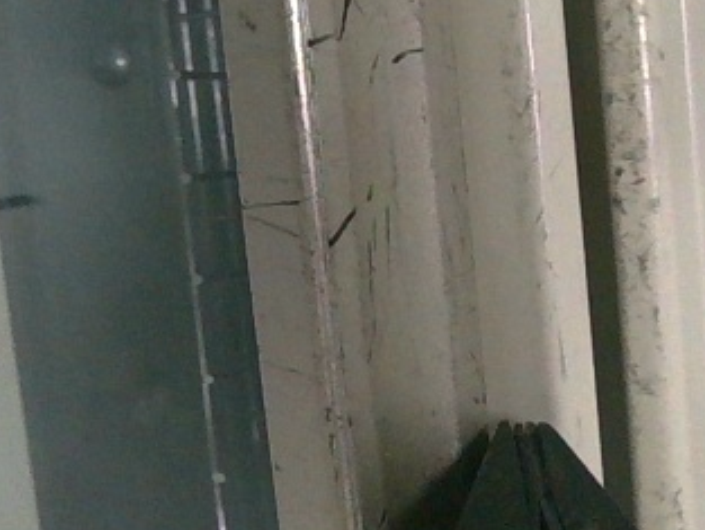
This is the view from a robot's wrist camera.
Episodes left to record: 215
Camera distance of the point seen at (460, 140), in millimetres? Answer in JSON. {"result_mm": 96}
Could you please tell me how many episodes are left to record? 215 episodes
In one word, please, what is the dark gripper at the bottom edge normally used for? Grasping
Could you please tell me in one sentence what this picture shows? It is a close-up of pale, scuffed vertical panels or frames beside a smooth blue-grey surface, with a dark, pointed gripper tip at the bottom.
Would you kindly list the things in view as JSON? ["blue-grey smooth surface", "pale scuffed ridged panel", "dark vertical gap", "pale scuffed strip on the right", "dark gripper tip"]
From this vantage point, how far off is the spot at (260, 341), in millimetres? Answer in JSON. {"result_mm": 89}
